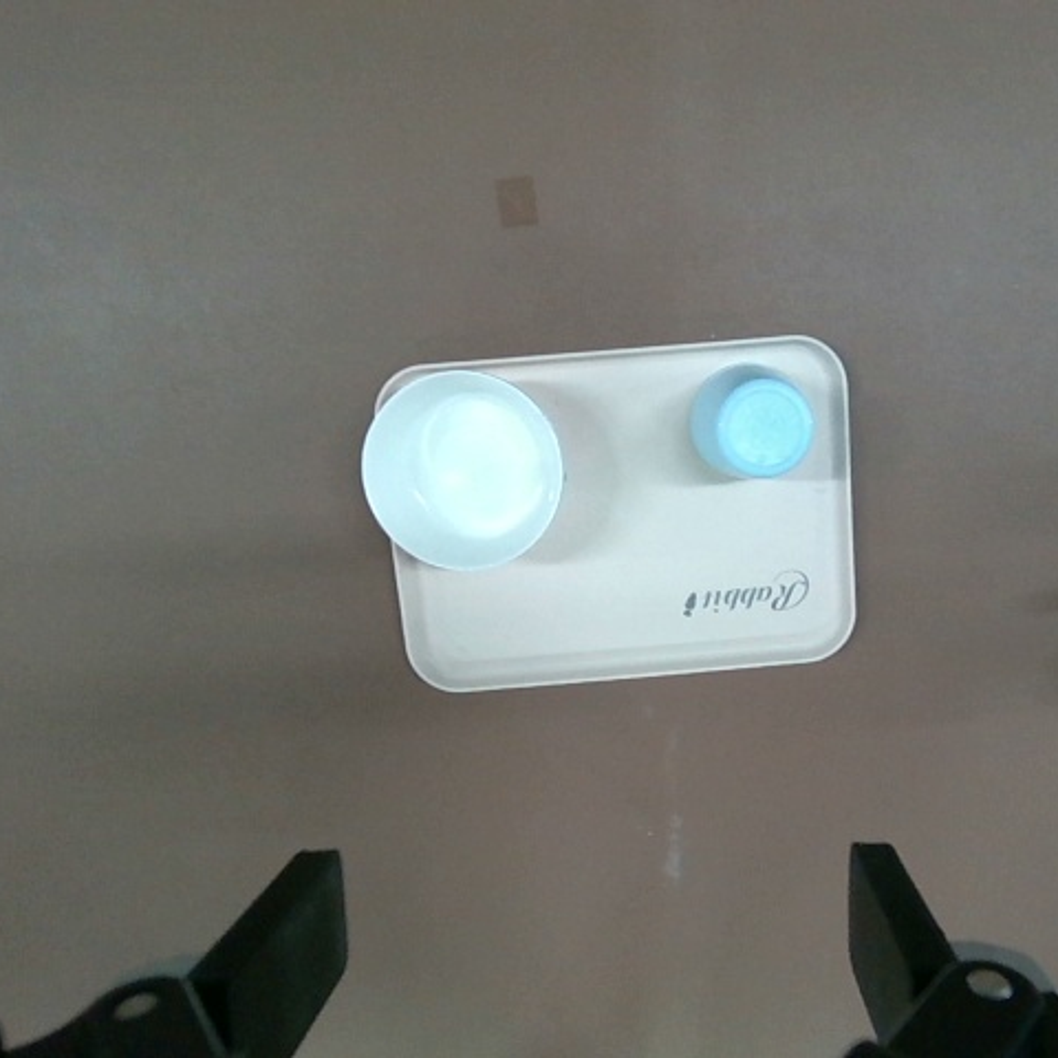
To slide the light blue cup away from the centre of the photo, which side of it should you push on, left or right?
left
Is the right half of the image free of the light blue cup?
no
